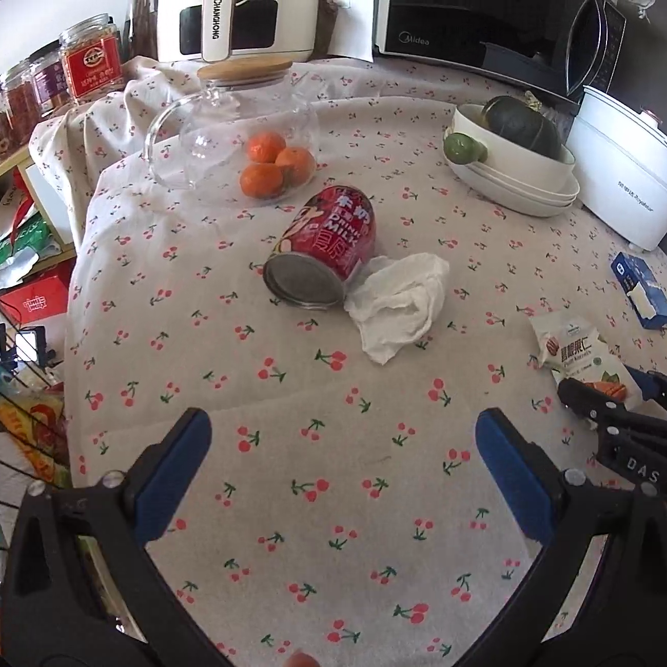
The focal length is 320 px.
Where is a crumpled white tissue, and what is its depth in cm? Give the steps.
Position in the image: (397, 303)
Endpoints: (361, 276), (431, 327)
Apparent size = √((431 − 361)² + (327 − 276)²) = 87 px
True size ≈ 5.2 cm
Depth = focal length × true size ÷ apparent size = 320 × 5.2 ÷ 87 = 19.1 cm
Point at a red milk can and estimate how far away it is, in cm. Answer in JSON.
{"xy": [322, 247], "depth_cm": 16.7}
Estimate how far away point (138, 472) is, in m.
0.065
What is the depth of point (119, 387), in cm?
15.6
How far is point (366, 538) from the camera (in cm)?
12.6
